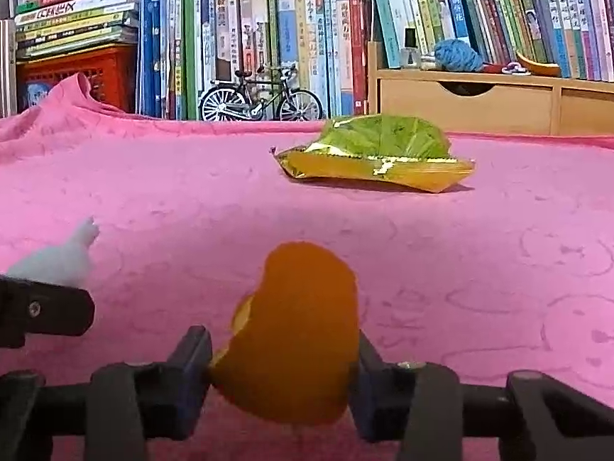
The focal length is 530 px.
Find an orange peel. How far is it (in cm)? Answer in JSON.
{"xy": [290, 334], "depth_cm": 11.7}
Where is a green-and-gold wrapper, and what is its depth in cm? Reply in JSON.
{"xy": [380, 157], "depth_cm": 40.2}
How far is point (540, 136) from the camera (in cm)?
62.8
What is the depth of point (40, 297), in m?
0.160
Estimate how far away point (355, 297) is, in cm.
12.1
